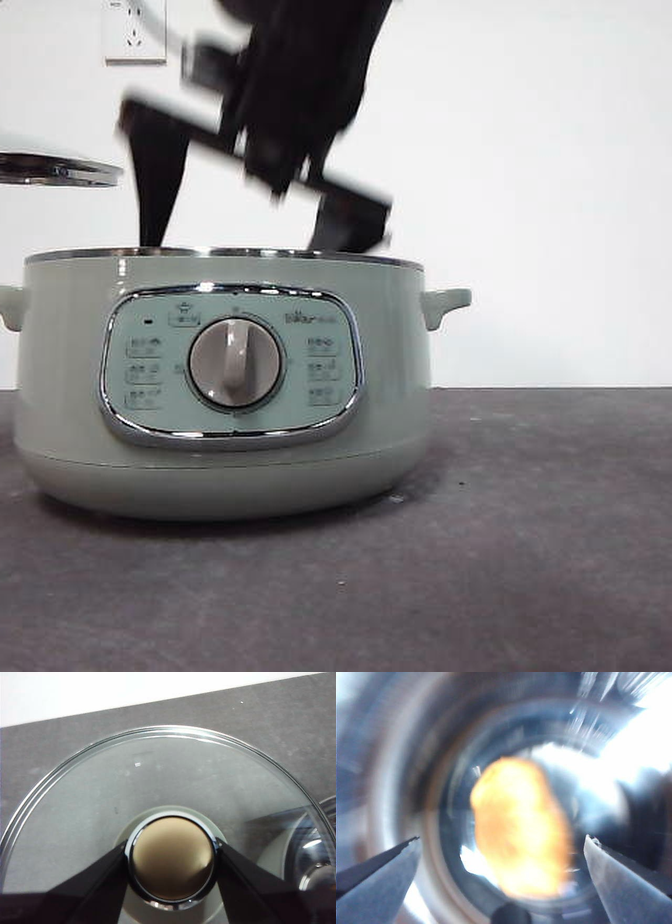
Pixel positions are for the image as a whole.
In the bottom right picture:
Input: Check whether the potato at (519, 835) sits less than 4 centimeters away from the jaw tips. Answer yes or no.
Output: yes
